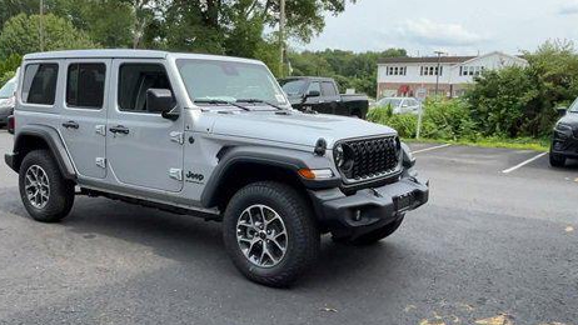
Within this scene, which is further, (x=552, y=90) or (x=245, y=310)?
(x=552, y=90)

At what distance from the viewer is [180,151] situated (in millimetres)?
5184

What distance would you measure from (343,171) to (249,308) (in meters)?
1.28

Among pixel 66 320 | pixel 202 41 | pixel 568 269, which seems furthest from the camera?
pixel 202 41

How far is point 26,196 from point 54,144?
919 mm

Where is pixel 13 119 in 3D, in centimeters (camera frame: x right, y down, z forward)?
(-326, -51, 672)

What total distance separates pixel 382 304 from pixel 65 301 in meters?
2.35

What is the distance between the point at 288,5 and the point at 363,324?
2981cm

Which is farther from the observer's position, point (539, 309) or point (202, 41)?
point (202, 41)

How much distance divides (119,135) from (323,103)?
1158 cm

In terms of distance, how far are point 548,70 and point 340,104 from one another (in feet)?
20.4

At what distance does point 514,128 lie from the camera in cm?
1889

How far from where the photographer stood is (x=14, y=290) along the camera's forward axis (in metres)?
4.36

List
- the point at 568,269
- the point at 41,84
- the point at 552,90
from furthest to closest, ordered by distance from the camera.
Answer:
the point at 552,90
the point at 41,84
the point at 568,269

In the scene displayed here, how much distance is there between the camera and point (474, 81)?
19656 millimetres

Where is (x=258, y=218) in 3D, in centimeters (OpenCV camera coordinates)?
(-25, 45, 470)

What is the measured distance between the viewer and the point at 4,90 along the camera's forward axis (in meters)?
22.1

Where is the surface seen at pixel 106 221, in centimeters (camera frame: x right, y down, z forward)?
(-212, 69, 668)

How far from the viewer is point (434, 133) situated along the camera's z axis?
62.2ft

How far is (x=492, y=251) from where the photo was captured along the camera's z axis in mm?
5960

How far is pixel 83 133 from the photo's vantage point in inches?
234

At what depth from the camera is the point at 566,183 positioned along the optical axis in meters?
10.6

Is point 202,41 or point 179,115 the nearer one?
point 179,115
